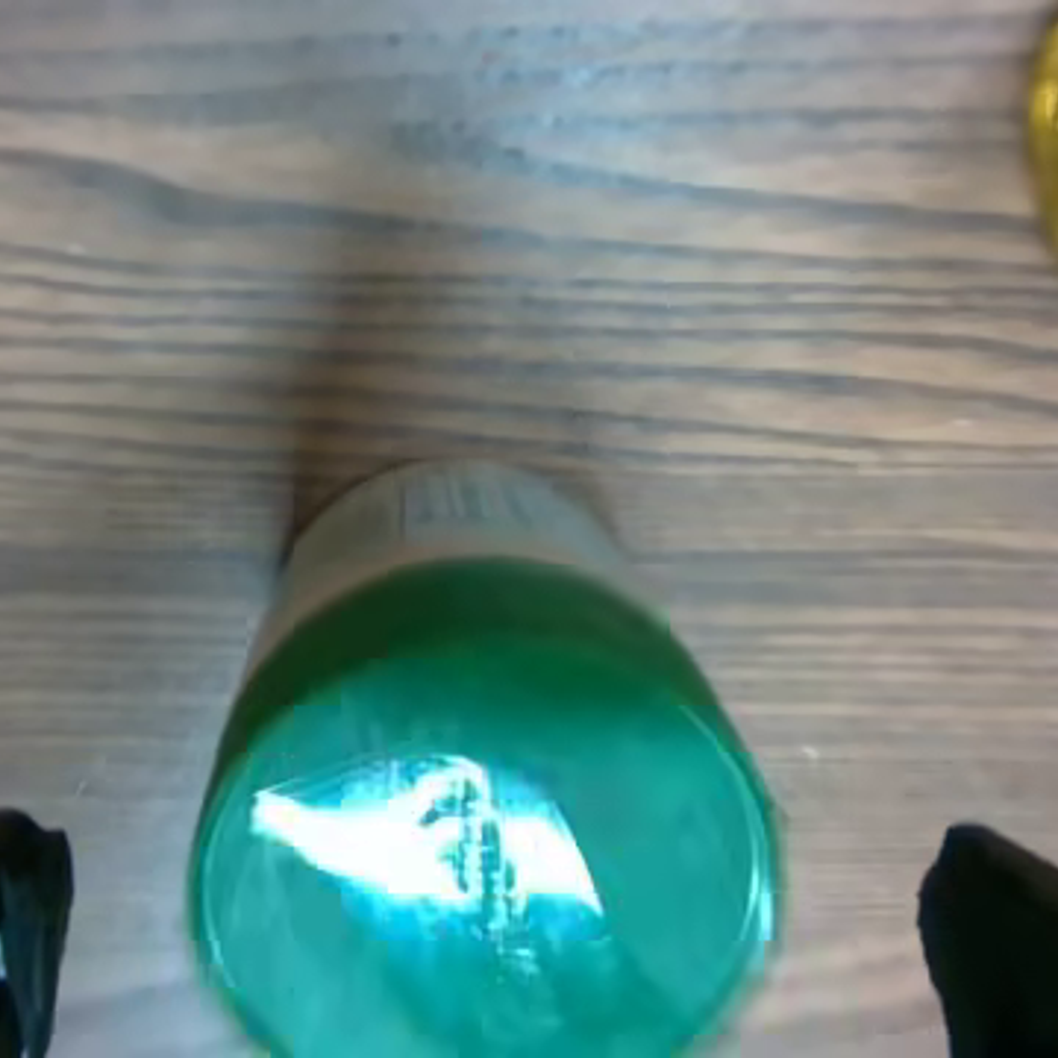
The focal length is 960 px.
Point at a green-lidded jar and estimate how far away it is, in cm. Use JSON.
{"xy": [486, 856], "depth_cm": 10.1}
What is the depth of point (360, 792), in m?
0.098
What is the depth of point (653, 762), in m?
0.100
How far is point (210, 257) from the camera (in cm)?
16.2
